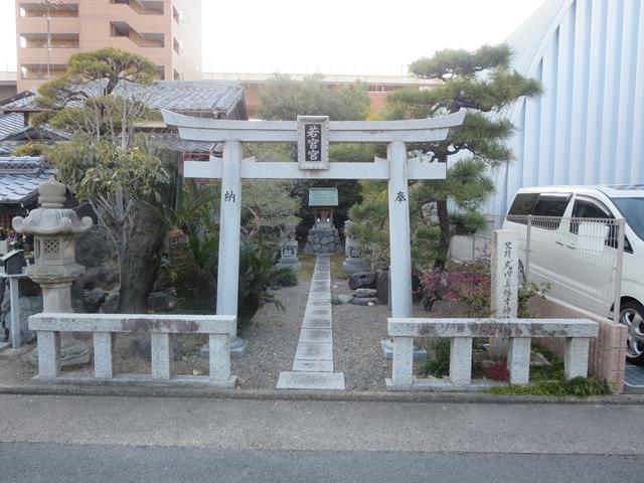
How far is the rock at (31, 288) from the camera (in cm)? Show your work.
Endpoints: (19, 289), (41, 289)
Real size ~ 31.4 cm
Size in the image = 41 - 19 = 22 px
Focal length ~ 480 px
Distance = focal length * real size / size in the image = 480 * 31.4 / 22 = 685.1 cm
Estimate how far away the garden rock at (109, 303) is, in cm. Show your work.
Endpoints: (109, 293), (109, 313)
Real size ~ 33.6 cm
Size in the image = 313 - 293 = 20 px
Distance = focal length * real size / size in the image = 480 * 33.6 / 20 = 806.4 cm
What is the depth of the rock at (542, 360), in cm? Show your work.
Endpoints: (530, 362), (551, 362)
Real size ~ 25.8 cm
Size in the image = 551 - 530 = 21 px
Distance = focal length * real size / size in the image = 480 * 25.8 / 21 = 589.7 cm
